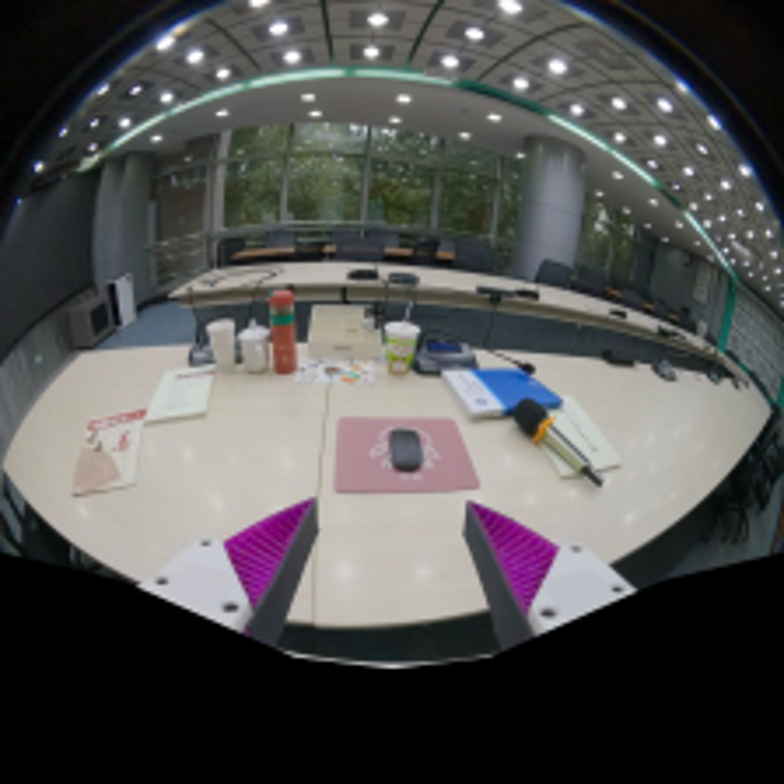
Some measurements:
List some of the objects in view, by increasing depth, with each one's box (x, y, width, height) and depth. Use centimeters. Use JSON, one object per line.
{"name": "pink mouse pad", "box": [336, 416, 144, 78], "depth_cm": 55.6}
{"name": "black computer mouse", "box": [388, 427, 36, 45], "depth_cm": 57.8}
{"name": "black microphone", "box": [511, 399, 91, 87], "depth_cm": 63.5}
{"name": "white notepad", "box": [147, 368, 67, 56], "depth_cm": 65.7}
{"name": "white notepad", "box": [546, 396, 74, 80], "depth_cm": 69.7}
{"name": "red bottle", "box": [270, 290, 28, 84], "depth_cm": 71.4}
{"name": "white cup", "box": [206, 318, 28, 53], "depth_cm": 71.4}
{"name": "white cup", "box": [238, 322, 32, 52], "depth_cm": 73.3}
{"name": "blue book", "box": [441, 368, 123, 48], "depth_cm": 76.9}
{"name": "white cup", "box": [385, 322, 35, 52], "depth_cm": 77.4}
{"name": "black microphone", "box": [189, 287, 25, 81], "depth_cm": 80.9}
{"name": "colorful sticker sheet", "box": [294, 360, 80, 25], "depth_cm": 82.5}

